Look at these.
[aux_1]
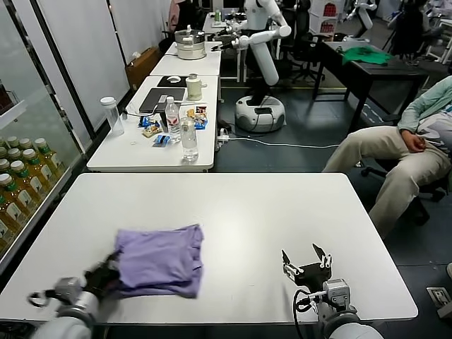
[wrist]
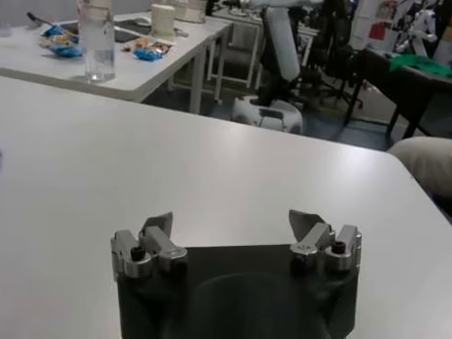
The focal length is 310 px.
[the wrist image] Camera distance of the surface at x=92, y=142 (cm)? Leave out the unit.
48.8
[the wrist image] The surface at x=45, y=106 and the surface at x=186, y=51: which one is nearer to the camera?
surface at x=45, y=106
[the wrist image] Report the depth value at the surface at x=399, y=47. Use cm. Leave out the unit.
516.3
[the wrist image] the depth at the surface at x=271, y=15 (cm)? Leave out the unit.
201.9
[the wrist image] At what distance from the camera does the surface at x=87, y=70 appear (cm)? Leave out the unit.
73.6
